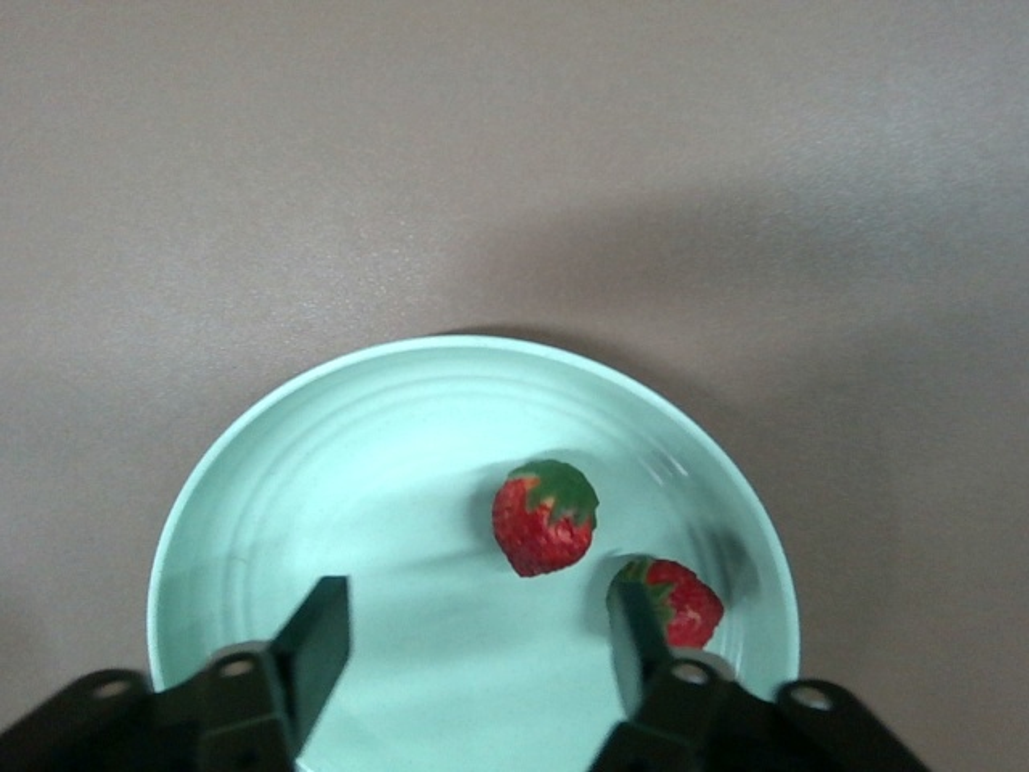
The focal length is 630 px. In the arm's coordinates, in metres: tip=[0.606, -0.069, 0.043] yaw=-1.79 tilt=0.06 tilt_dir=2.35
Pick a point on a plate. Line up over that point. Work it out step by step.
Plate: at (323, 484)
Spot straight below the gripper: (492, 564)
Offset right in the image ≈ -0.053 m
Offset up in the image ≈ 0.028 m
Image right, in the arm's axes = (cos(yaw), sin(yaw)) = (cos(-1.79), sin(-1.79)) = (-0.217, -0.976)
Image up, in the arm's axes = (-sin(yaw), cos(yaw)) = (0.976, -0.217)
Move = offset right × image right + offset up × image up = -0.053 × (-0.217, -0.976) + 0.028 × (0.976, -0.217) = (0.039, 0.046) m
Target = tip + move = (0.606, -0.069) + (0.039, 0.046) = (0.645, -0.023) m
Length of the move = √(0.039² + 0.046²) = 0.060 m
Already lined up (within 0.02 m)? 0.060 ≥ 0.02, so no
